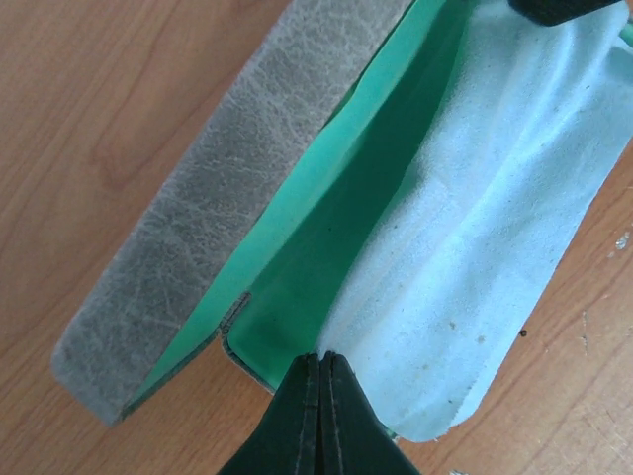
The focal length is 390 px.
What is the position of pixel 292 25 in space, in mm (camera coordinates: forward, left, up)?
(64, 3, 35)

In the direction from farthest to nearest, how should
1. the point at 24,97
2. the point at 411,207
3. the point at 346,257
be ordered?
the point at 24,97 > the point at 346,257 > the point at 411,207

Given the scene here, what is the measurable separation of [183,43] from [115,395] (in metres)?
0.15

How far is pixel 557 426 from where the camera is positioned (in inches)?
4.93

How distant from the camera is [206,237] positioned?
0.06 m

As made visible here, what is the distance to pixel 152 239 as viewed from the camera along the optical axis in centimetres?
6.4

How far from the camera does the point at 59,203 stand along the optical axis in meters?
0.16

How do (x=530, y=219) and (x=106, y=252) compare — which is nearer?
(x=530, y=219)

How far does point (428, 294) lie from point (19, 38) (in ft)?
0.69

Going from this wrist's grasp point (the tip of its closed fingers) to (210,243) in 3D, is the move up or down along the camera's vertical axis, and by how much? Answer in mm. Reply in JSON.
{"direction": "up", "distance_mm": 34}

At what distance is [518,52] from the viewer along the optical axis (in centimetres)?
12.3

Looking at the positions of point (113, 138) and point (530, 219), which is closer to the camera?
point (530, 219)

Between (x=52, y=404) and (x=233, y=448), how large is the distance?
0.08 meters

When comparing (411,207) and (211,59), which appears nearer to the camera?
(411,207)

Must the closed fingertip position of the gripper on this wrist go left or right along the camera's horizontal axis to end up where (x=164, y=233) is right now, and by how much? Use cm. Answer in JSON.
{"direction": "left", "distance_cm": 2.6}

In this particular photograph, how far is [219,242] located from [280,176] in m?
0.01

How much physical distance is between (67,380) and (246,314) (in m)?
0.08

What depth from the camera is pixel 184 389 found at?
0.14 m

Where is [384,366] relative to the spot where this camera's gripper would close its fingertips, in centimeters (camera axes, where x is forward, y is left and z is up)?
(3.6, -2.3, -0.8)

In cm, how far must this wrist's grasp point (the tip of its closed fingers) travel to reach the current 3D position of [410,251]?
5.3

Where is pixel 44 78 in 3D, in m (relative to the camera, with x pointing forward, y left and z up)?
(0.170, 0.120, 0.071)

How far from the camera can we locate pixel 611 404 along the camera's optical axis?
0.405 feet

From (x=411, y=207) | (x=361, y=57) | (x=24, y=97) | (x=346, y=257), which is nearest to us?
(x=361, y=57)

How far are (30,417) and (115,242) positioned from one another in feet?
0.25

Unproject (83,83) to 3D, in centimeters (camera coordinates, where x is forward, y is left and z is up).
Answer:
(16.7, 10.0, 6.8)

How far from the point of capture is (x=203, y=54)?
0.524 feet

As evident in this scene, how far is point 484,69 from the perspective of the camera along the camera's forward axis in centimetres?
12.3
